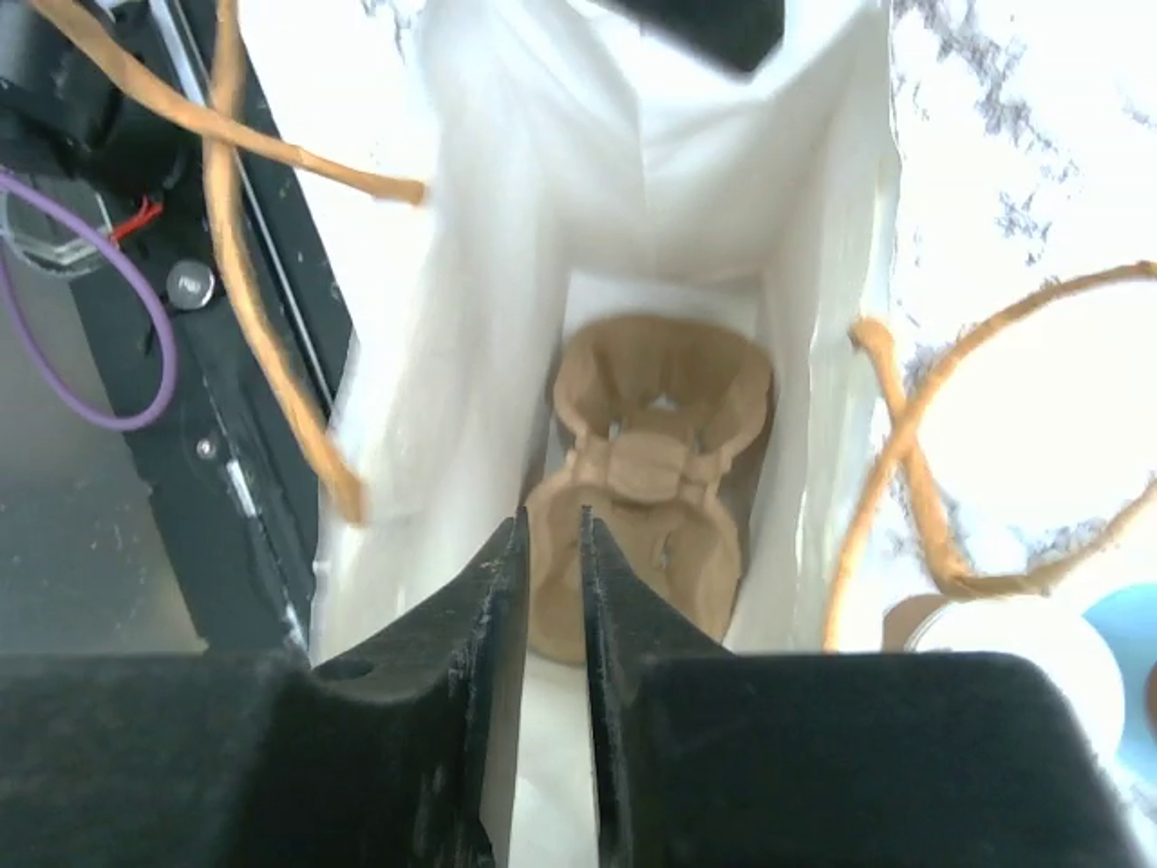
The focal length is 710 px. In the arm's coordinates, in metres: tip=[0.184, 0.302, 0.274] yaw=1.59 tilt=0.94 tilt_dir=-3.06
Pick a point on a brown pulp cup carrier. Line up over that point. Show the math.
Brown pulp cup carrier: at (660, 398)
Going straight down, the gripper lands at: (603, 505)
Offset right in the image ≈ 0.030 m
Offset up in the image ≈ 0.058 m
Image right, in the arm's axes = (cos(yaw), sin(yaw)) = (cos(1.59), sin(1.59)) = (-0.019, 1.000)
Image up, in the arm's axes = (-sin(yaw), cos(yaw)) = (-1.000, -0.019)
Move = offset right × image right + offset up × image up = 0.030 × (-0.019, 1.000) + 0.058 × (-1.000, -0.019) = (-0.059, 0.029) m
New position = tip + move = (0.184, 0.302) + (-0.059, 0.029) = (0.125, 0.331) m
Length of the move = √((-0.059)² + 0.029²) = 0.066 m
Lined up before moving (within 0.02 m)? 0.066 ≥ 0.02, so no
